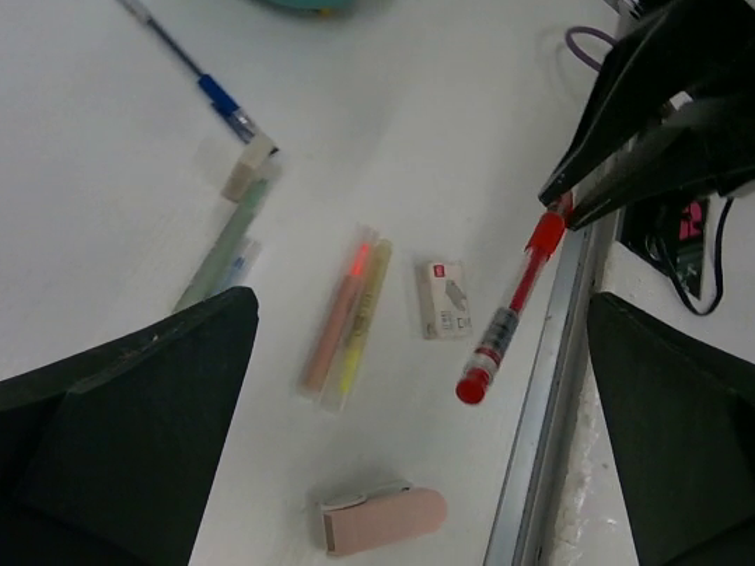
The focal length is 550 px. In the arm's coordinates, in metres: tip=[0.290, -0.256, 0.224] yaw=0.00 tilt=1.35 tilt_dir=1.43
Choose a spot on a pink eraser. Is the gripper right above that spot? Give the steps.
Pink eraser: at (381, 520)
Going straight down, the gripper lands at: (244, 394)
Error right in the picture: about 0.075 m
Error up in the picture: about -0.064 m
Picture right, in the arm's axes = (cos(yaw), sin(yaw)) = (cos(0.00), sin(0.00)) = (1.000, 0.000)
Picture up, in the arm's axes = (-sin(yaw), cos(yaw)) = (0.000, 1.000)
Move = error right * picture right + error up * picture up = 0.075 * (1.000, 0.000) + (-0.064) * (0.000, 1.000) = (0.075, -0.064) m
New position = tip + move = (0.290, -0.256) + (0.075, -0.064) = (0.365, -0.320) m
Length of the move = sqrt(0.075^2 + (-0.064)^2) = 0.099 m
Lined up (within 0.02 m)? 0.099 >= 0.02, so no
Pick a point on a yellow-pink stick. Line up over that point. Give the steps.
Yellow-pink stick: at (346, 314)
Going straight down, the gripper lands at: (244, 394)
Error right in the picture: about 0.055 m
Error up in the picture: about 0.053 m
Picture right, in the arm's axes = (cos(yaw), sin(yaw)) = (cos(0.00), sin(0.00)) = (1.000, 0.000)
Picture up, in the arm's axes = (-sin(yaw), cos(yaw)) = (0.000, 1.000)
Move = error right * picture right + error up * picture up = 0.055 * (1.000, 0.000) + 0.053 * (0.000, 1.000) = (0.055, 0.053) m
New position = tip + move = (0.290, -0.256) + (0.055, 0.053) = (0.345, -0.203) m
Length of the move = sqrt(0.055^2 + 0.053^2) = 0.076 m
Lined up before moving (within 0.02 m)? 0.076 >= 0.02, so no
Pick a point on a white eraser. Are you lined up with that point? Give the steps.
White eraser: at (444, 297)
Going straight down, the gripper lands at: (244, 394)
Error right in the picture: about 0.121 m
Error up in the picture: about 0.072 m
Picture right, in the arm's axes = (cos(yaw), sin(yaw)) = (cos(0.00), sin(0.00)) = (1.000, 0.000)
Picture up, in the arm's axes = (-sin(yaw), cos(yaw)) = (0.000, 1.000)
Move = error right * picture right + error up * picture up = 0.121 * (1.000, 0.000) + 0.072 * (0.000, 1.000) = (0.121, 0.072) m
New position = tip + move = (0.290, -0.256) + (0.121, 0.072) = (0.411, -0.184) m
Length of the move = sqrt(0.121^2 + 0.072^2) = 0.141 m
Lined up (within 0.02 m)? 0.141 >= 0.02, so no
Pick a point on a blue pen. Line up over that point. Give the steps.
Blue pen: at (178, 41)
Going straight down, the gripper lands at: (244, 394)
Error right in the picture: about -0.076 m
Error up in the picture: about 0.216 m
Picture right, in the arm's axes = (cos(yaw), sin(yaw)) = (cos(0.00), sin(0.00)) = (1.000, 0.000)
Picture up, in the arm's axes = (-sin(yaw), cos(yaw)) = (0.000, 1.000)
Move = error right * picture right + error up * picture up = -0.076 * (1.000, 0.000) + 0.216 * (0.000, 1.000) = (-0.076, 0.216) m
New position = tip + move = (0.290, -0.256) + (-0.076, 0.216) = (0.214, -0.040) m
Length of the move = sqrt((-0.076)^2 + 0.216^2) = 0.229 m
Lined up before moving (within 0.02 m)? 0.229 >= 0.02, so no
